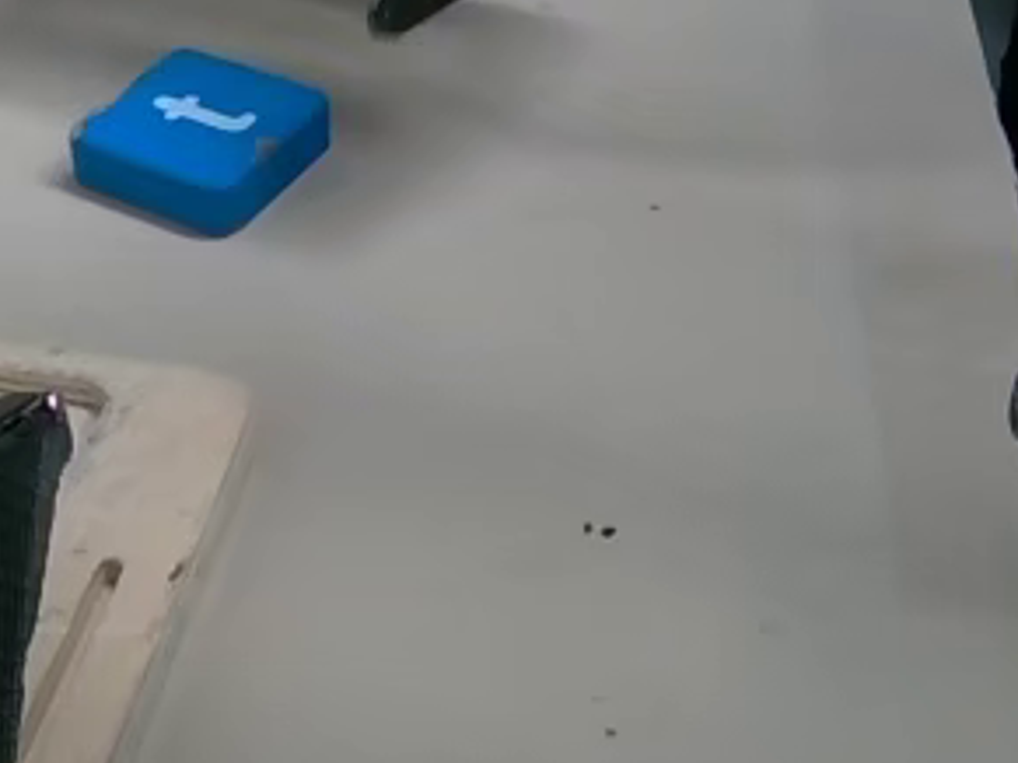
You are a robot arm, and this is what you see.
I'd like to know the width of the blue end block. A rough figure will do.
Answer: 3 cm
